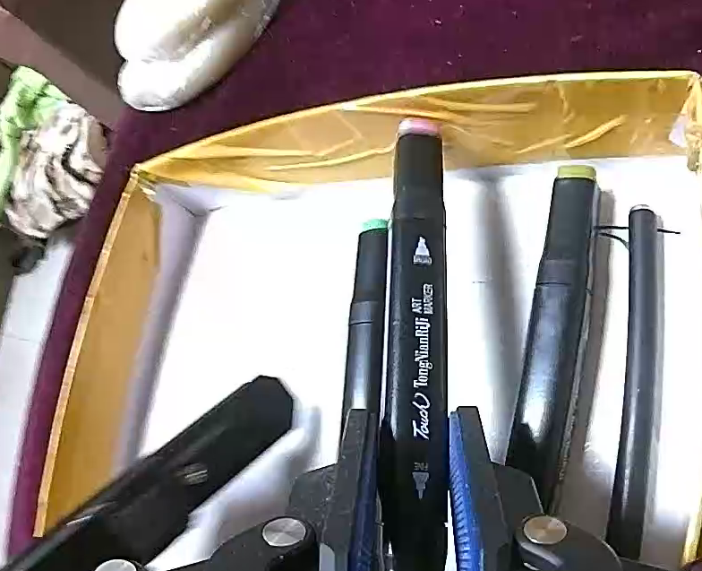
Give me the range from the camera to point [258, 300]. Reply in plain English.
222 mm or so.
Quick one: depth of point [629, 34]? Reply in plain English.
I'd say 165 mm.
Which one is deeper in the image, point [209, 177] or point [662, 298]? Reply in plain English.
Point [209, 177] lies farther out.
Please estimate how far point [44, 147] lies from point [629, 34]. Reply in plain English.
~1967 mm
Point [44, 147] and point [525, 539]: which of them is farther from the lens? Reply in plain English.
Point [44, 147] is deeper.
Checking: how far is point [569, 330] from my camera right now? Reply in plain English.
That's 134 mm.
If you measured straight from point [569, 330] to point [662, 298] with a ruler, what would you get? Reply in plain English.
roughly 27 mm
